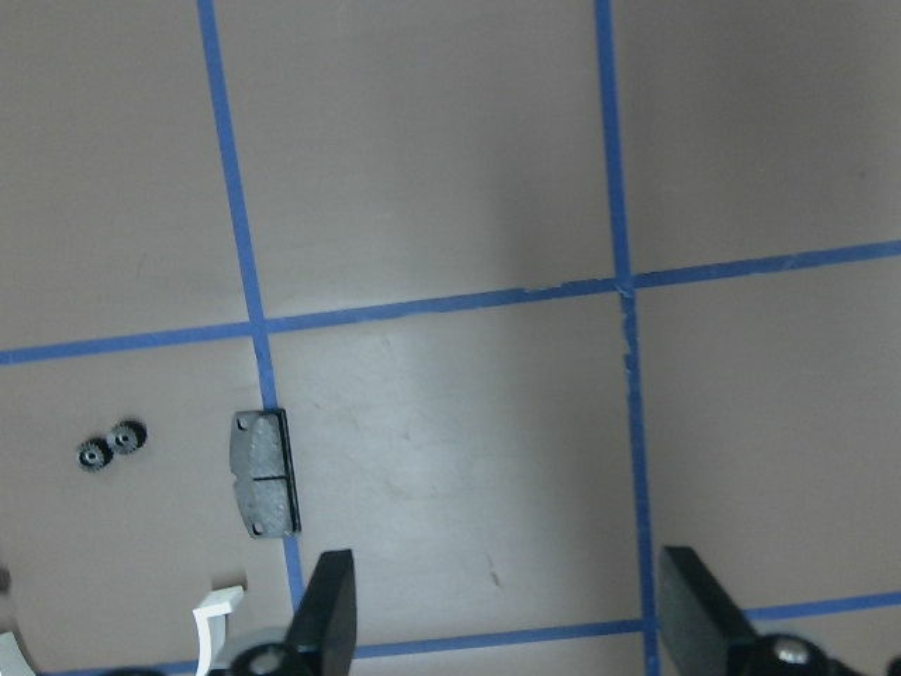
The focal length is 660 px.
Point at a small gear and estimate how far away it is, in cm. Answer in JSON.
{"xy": [127, 437], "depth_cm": 45.6}
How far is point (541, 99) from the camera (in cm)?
41.3
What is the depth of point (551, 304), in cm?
43.6
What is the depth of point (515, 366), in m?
0.444
